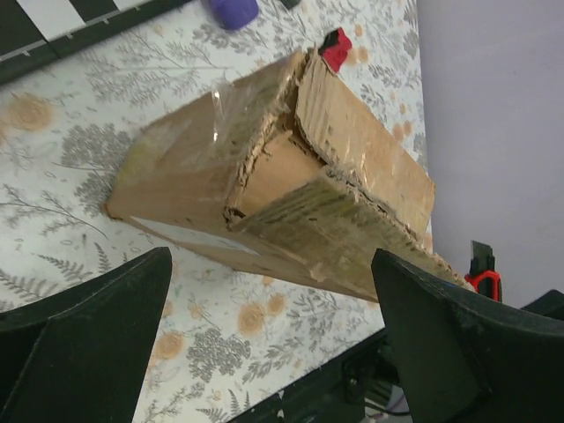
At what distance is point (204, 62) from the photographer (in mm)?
384

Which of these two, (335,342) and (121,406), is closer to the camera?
(121,406)

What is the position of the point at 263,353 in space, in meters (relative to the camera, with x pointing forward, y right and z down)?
(0.439, -0.014, 0.177)

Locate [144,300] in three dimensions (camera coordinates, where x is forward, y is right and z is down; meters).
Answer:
(0.119, -0.045, 0.029)

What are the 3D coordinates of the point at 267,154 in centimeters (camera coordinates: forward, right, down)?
(16.6, -0.4, -2.9)

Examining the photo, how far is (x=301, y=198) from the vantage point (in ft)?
0.483

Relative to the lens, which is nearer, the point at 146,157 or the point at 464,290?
the point at 464,290

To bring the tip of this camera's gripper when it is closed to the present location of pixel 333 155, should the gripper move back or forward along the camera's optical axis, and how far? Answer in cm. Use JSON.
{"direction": "forward", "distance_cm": 3.9}

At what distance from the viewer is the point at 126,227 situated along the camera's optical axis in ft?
1.084

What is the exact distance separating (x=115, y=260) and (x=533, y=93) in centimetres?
72.9

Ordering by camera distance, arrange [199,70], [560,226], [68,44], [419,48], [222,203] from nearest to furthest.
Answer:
[222,203], [68,44], [199,70], [560,226], [419,48]

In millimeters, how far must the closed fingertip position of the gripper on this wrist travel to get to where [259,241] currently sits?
25

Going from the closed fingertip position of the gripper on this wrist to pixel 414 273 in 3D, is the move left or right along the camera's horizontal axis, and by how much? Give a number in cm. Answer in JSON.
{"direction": "right", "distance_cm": 4.6}

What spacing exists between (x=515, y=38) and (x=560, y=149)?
219mm

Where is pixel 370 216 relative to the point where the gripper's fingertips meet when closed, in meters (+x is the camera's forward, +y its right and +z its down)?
(0.005, 0.044, -0.017)

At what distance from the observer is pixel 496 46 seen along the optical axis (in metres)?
0.648

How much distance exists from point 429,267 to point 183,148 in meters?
0.167

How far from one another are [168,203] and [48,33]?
7.32 inches

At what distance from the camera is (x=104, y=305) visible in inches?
3.62

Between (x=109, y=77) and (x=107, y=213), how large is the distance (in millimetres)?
128

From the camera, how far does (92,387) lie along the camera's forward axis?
0.283 ft

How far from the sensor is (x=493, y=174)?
2.224ft

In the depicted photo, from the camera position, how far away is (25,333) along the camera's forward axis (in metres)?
0.063

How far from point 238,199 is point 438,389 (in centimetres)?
10.4

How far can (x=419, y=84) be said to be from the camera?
2.316ft

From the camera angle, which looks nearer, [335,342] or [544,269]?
[335,342]

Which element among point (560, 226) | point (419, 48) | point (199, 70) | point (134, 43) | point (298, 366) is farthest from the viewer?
point (419, 48)
